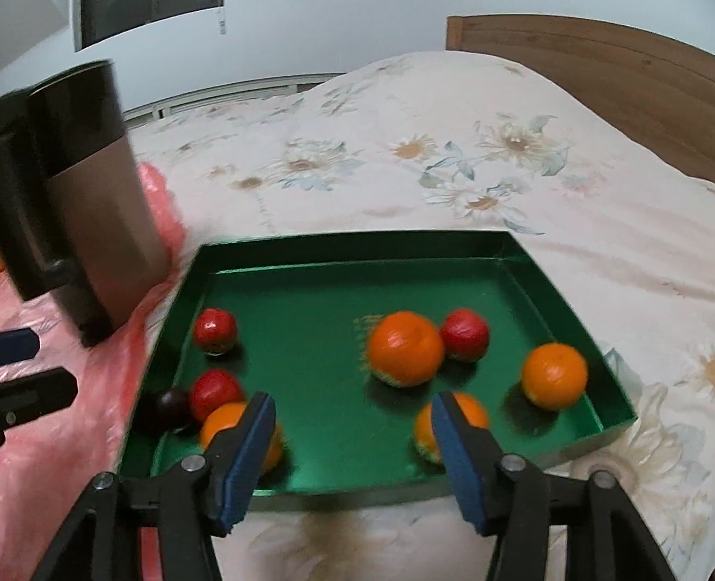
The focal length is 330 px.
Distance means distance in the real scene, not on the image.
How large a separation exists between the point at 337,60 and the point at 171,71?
3.170 feet

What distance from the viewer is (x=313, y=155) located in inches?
21.40

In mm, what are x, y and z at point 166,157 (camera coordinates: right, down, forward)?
(-439, -317, 631)

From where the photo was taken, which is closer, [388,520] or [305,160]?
[388,520]

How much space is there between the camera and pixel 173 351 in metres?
0.204

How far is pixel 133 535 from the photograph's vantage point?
5.1 centimetres

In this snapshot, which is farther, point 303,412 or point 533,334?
point 533,334

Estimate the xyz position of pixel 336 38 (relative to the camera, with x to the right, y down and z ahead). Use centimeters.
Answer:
(-11.2, -146.2, 150.3)

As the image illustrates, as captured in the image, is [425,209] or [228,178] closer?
[425,209]

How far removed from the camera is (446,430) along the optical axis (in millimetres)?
96

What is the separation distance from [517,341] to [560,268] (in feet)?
0.409

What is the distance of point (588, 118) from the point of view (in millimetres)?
503

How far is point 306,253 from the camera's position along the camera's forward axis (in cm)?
29.7

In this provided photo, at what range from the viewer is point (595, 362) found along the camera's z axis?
184mm

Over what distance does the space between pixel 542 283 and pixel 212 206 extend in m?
0.393

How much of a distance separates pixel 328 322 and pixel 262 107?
3.556 feet

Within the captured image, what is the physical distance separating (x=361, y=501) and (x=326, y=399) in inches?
2.85

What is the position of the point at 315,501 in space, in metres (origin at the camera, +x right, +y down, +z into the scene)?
(-0.019, 0.095, 0.126)

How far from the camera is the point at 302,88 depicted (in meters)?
1.681

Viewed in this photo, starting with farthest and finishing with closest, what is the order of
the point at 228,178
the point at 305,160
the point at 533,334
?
the point at 305,160, the point at 228,178, the point at 533,334

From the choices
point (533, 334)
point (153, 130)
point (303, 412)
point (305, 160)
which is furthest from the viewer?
point (153, 130)

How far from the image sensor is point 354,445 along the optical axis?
0.168 metres

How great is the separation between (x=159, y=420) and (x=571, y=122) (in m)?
0.743
